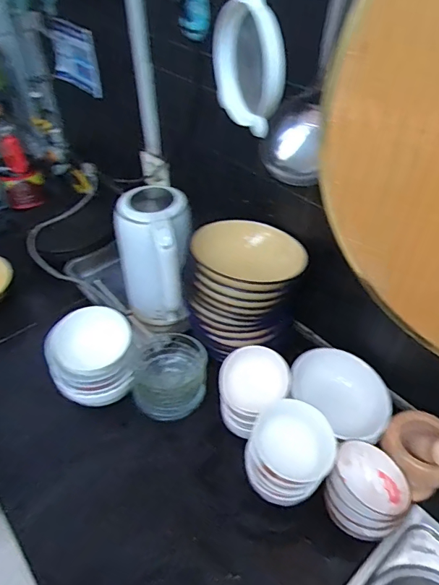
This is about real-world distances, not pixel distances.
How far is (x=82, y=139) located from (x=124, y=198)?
1.906 ft

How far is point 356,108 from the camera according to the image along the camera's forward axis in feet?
1.184

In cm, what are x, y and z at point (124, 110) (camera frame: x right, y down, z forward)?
(-25.2, -48.6, 114.3)

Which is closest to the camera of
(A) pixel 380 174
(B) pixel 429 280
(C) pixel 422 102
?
(C) pixel 422 102

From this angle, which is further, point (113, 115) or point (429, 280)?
point (113, 115)

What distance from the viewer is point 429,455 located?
1.948ft

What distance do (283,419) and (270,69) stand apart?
0.466 metres

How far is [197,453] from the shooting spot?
0.768 meters

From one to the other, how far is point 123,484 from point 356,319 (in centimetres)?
51.3

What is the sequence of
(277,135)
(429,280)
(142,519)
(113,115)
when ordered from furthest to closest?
(113,115) > (142,519) > (277,135) > (429,280)

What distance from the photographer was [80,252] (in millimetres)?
1086

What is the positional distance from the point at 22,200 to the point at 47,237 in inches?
9.77

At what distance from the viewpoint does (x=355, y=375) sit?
2.398 ft

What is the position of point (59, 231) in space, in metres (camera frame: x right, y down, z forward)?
(-0.409, -0.156, 1.103)

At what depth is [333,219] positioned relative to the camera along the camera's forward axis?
44.0 cm

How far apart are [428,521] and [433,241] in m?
0.493

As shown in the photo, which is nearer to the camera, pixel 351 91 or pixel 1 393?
pixel 351 91

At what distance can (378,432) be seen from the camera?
2.255 feet

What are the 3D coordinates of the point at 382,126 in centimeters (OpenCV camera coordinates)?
(13.3, -13.7, 35.5)

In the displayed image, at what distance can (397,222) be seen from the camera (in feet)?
1.315

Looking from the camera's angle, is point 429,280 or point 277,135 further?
point 277,135

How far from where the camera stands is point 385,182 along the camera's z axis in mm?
381

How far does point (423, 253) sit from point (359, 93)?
0.514ft
